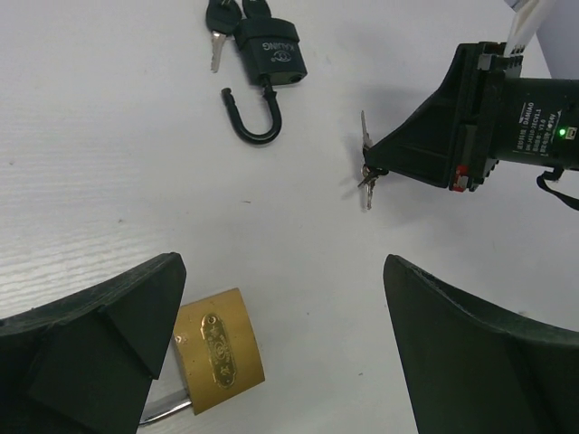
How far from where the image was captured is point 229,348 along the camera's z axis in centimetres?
23.1

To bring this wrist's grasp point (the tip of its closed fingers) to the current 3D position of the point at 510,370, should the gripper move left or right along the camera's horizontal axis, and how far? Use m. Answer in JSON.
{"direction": "right", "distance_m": 0.042}

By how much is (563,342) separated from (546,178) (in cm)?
23.8

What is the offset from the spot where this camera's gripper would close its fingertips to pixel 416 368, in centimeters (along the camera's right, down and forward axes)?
(4.2, 2.9, -4.2)

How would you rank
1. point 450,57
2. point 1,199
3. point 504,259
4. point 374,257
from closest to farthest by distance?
point 1,199, point 374,257, point 504,259, point 450,57

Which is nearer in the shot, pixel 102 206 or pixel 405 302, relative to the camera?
pixel 405 302

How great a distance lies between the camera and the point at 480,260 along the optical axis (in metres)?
0.396

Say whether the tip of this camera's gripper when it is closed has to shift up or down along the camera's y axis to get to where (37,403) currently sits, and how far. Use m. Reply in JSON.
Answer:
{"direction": "down", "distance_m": 0.019}

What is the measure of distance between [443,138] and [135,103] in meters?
0.231

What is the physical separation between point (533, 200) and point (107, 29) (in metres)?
0.526

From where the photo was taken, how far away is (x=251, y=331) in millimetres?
242

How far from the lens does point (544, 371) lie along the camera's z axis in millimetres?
53

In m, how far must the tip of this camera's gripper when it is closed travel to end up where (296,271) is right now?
0.138

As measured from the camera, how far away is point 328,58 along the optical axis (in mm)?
357

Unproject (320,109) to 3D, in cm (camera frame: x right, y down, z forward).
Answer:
(2.6, -10.5, 33.6)

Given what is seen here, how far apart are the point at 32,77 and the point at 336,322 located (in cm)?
28.0

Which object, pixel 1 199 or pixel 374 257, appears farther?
pixel 374 257

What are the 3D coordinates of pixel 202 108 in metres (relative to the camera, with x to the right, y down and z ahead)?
(-0.072, -0.088, 0.279)

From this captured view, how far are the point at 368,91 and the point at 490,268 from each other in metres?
0.241

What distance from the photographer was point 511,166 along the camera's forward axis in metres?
0.471

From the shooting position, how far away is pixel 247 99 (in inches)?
11.84

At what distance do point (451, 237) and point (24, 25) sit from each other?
408 mm

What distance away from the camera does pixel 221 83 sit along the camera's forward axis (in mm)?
292

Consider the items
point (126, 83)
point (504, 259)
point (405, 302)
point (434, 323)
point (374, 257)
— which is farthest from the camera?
point (504, 259)

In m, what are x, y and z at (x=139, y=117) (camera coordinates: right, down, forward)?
(-0.111, -0.075, 0.255)

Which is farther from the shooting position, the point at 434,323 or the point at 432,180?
the point at 432,180

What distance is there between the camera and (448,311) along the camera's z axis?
86mm
